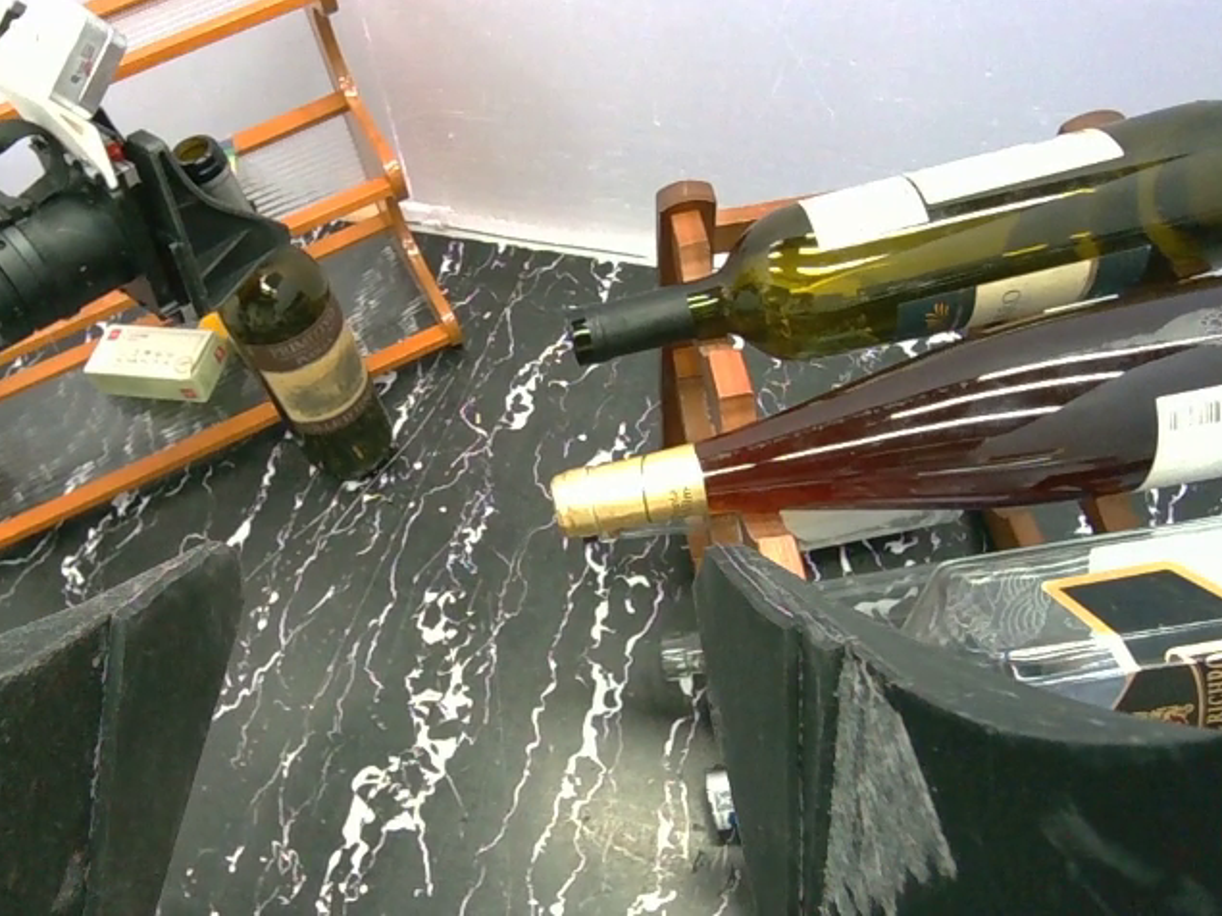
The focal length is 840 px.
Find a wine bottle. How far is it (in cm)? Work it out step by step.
Location: (293, 339)
Endpoints: (269, 393), (355, 343)
Apparent span = sqrt((355 - 269)^2 + (393 - 343)^2) = 99 px
Actual span ≈ 6.9 cm
Distance from the camera = focal length * actual span / apparent span = 840 * 6.9 / 99 = 58.5 cm
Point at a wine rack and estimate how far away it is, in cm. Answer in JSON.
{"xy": [689, 241], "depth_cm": 41.5}
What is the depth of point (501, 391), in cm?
71.6
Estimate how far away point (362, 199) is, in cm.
63.3
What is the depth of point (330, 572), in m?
0.647
